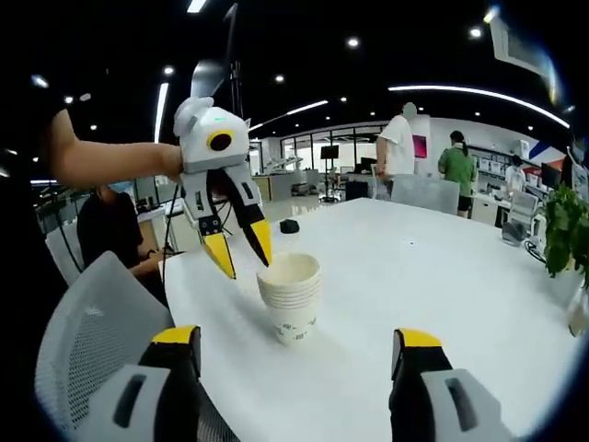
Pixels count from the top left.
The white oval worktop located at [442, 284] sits 1 foot from the camera.
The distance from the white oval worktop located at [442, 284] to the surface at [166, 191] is 21 feet.
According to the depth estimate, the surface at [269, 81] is 9 feet from the camera.
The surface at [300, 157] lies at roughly 18 feet from the camera.
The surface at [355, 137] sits 16 feet from the camera.
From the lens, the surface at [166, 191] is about 16 feet away.
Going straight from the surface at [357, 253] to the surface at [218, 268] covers 1 foot.
